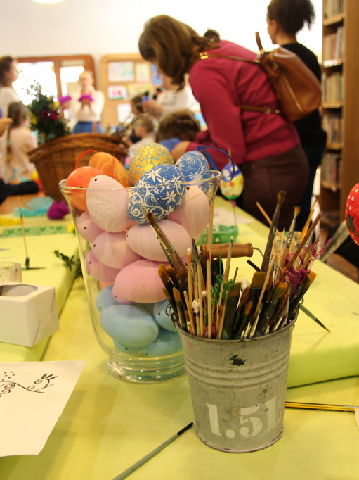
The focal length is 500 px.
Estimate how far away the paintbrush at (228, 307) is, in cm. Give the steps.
Edges: (235, 282), (224, 339)
Actual span across the view ≈ 7.0 cm
Span in pixels = √((235 - 224)² + (339 - 282)²) = 58 px
Depth = focal length · actual span / span in pixels = 500 · 7.0 / 58 = 60.3 cm
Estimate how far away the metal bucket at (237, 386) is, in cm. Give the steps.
Edges: (237, 340), (237, 453)
Actual span across the view ≈ 15.1 cm
Span in pixels = 453 - 340 = 113 px
Depth = focal length · actual span / span in pixels = 500 · 15.1 / 113 = 66.8 cm
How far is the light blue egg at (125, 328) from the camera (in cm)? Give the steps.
Edges: (103, 309), (155, 339)
Actual span across the view ≈ 10.2 cm
Span in pixels = √((155 - 103)² + (339 - 309)²) = 60 px
Depth = focal length · actual span / span in pixels = 500 · 10.2 / 60 = 85.0 cm
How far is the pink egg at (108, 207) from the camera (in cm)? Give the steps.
Edges: (108, 176), (108, 232)
Actual span across the view ≈ 9.0 cm
Span in pixels = 232 - 176 = 56 px
Depth = focal length · actual span / span in pixels = 500 · 9.0 / 56 = 80.4 cm
